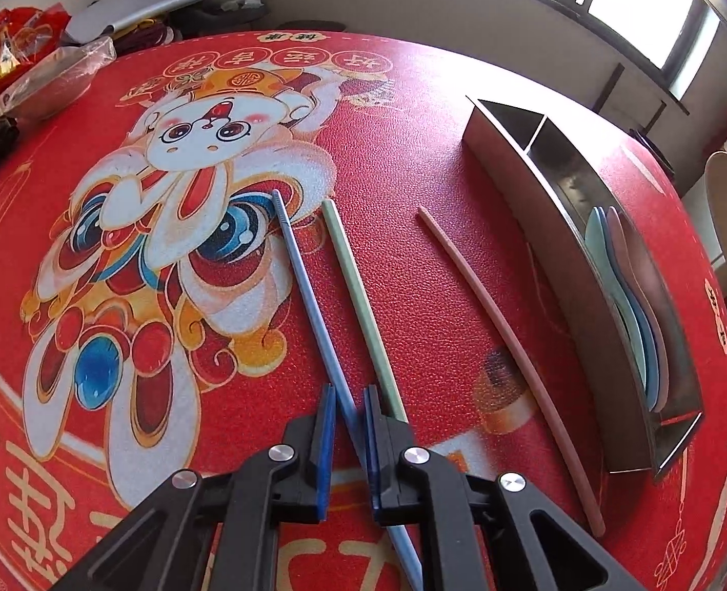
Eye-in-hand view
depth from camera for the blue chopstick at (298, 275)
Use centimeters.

Somewhere near 15.0 cm.

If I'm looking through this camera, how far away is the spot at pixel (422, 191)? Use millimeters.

193 mm or so.

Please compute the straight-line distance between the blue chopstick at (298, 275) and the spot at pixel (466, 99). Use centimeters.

About 27.8 cm, straight-line.

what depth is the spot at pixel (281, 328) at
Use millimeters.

The camera is 139 mm from the spot at pixel (281, 328).

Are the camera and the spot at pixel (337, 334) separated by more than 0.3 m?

no

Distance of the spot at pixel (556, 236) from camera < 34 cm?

yes

